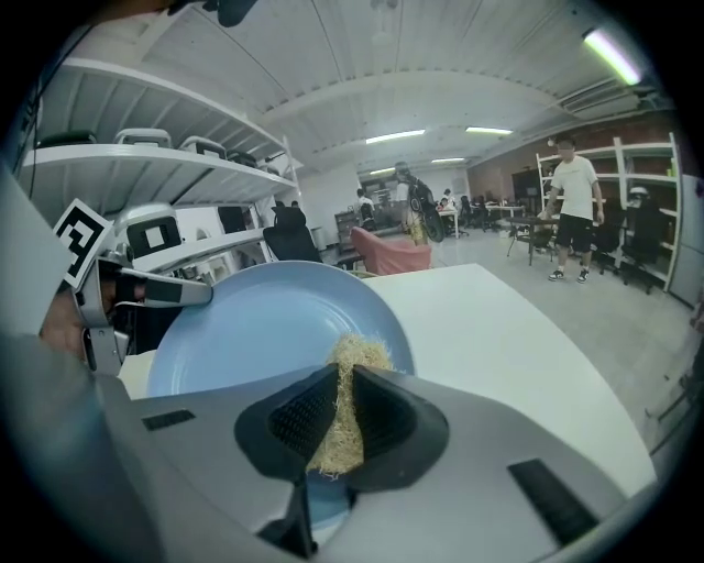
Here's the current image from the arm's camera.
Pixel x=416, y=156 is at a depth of 4.3 meters.
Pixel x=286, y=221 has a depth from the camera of 1.0 meters.
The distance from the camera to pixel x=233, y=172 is 0.8 meters.
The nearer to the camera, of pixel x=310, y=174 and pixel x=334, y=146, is pixel x=334, y=146.
